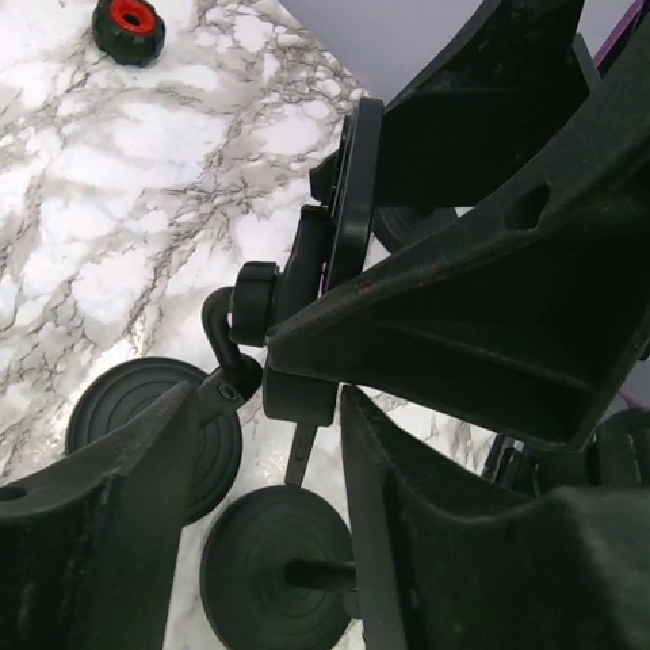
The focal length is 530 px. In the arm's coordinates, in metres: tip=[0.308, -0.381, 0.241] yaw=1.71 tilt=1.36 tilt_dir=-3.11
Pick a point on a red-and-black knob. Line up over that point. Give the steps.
Red-and-black knob: pixel (129, 30)
Where the gripper would land: (123, 504)
Error right in the picture ≈ -0.053 m
Error up in the picture ≈ 0.358 m
Picture right, in the arm's axes = (cos(yaw), sin(yaw)) = (cos(1.71), sin(1.71)) = (-0.139, 0.990)
Picture up, in the arm's axes = (-sin(yaw), cos(yaw)) = (-0.990, -0.139)
Move = error right × picture right + error up × picture up = -0.053 × (-0.139, 0.990) + 0.358 × (-0.990, -0.139) = (-0.347, -0.102) m
New position = tip + move = (0.308, -0.381) + (-0.347, -0.102) = (-0.039, -0.483) m
Length of the move = √((-0.347)² + (-0.102)²) = 0.362 m
Lined up already (within 0.02 m)? 0.362 ≥ 0.02, so no
